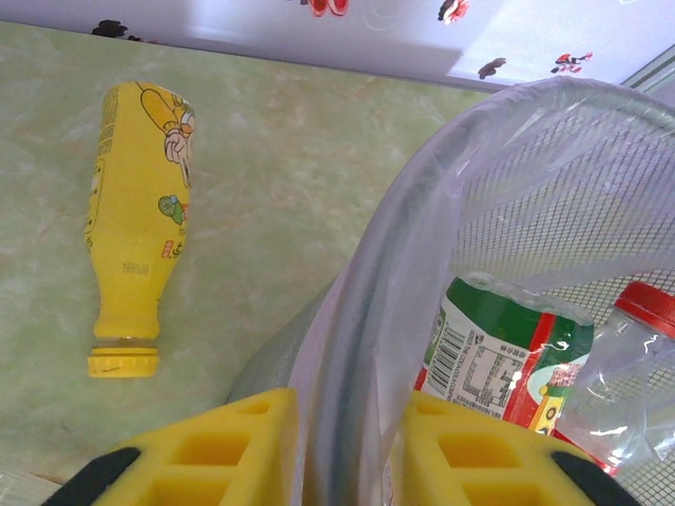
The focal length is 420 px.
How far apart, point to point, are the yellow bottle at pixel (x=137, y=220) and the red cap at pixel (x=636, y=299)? Taking depth into account, the yellow bottle at pixel (x=137, y=220) and the red cap at pixel (x=636, y=299) are 29.6 cm apart.
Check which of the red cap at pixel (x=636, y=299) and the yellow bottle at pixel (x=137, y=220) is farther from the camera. Given the red cap at pixel (x=636, y=299) and the yellow bottle at pixel (x=137, y=220), the farther one from the lens is the yellow bottle.
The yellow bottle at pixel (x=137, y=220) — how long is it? The longest visible dimension of the yellow bottle at pixel (x=137, y=220) is 20.5 cm.
